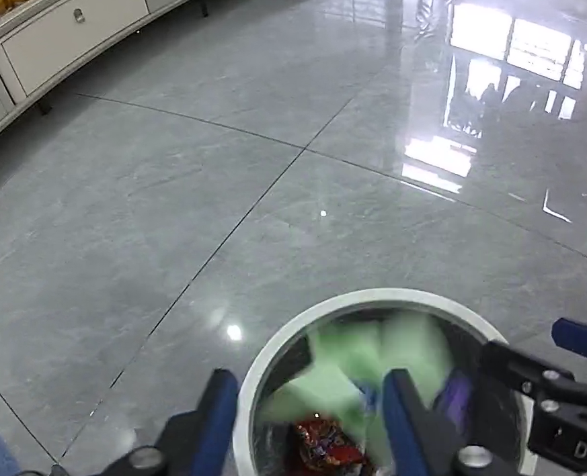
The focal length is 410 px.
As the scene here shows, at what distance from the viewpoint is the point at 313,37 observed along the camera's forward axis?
4.276ft

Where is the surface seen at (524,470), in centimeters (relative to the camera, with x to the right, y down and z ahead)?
(17.4, 17.4, 24.0)

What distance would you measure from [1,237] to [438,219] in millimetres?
1021

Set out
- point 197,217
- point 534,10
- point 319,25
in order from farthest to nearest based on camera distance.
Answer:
1. point 534,10
2. point 319,25
3. point 197,217

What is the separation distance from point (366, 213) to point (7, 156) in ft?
3.774

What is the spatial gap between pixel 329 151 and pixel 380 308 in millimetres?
590

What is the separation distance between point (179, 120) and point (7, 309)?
64.0 cm

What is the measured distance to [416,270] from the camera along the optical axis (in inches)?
26.66

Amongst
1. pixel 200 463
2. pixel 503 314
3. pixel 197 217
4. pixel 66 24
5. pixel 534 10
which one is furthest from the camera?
pixel 534 10

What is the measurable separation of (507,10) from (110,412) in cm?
206.4

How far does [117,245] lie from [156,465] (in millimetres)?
784

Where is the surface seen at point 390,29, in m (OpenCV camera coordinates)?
(0.338, -0.759, 1.325)

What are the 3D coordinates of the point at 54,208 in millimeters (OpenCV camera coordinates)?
(-585, -82, 893)

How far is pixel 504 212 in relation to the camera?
74.0 centimetres

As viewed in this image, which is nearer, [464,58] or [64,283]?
[64,283]

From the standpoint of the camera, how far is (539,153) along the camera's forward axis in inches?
33.44

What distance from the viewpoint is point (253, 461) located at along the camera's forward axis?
28.0 centimetres

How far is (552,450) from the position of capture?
109 millimetres

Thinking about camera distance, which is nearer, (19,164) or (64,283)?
(64,283)

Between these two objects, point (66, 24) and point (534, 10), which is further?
point (534, 10)

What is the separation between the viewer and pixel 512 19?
1.420 metres

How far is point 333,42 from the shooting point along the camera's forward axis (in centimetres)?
127.0

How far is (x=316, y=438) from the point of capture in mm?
378
